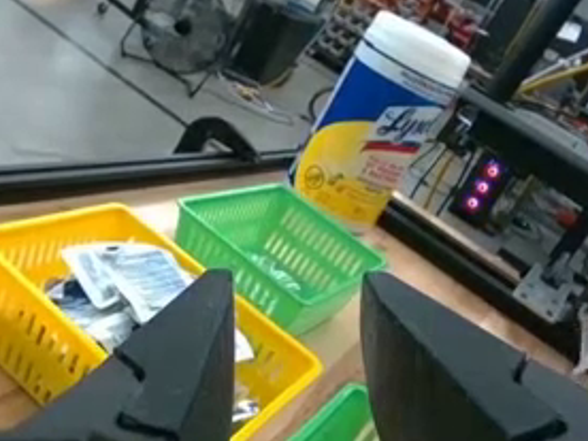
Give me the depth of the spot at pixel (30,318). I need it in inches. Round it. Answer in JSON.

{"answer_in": 13}

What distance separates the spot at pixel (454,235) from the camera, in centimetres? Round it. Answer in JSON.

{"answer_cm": 90}

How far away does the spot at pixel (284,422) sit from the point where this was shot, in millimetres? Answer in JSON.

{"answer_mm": 425}

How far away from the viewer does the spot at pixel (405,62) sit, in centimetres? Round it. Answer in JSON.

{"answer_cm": 68}

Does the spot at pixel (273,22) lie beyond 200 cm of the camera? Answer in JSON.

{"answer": true}

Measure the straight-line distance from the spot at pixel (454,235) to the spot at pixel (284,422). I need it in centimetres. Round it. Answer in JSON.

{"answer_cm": 53}

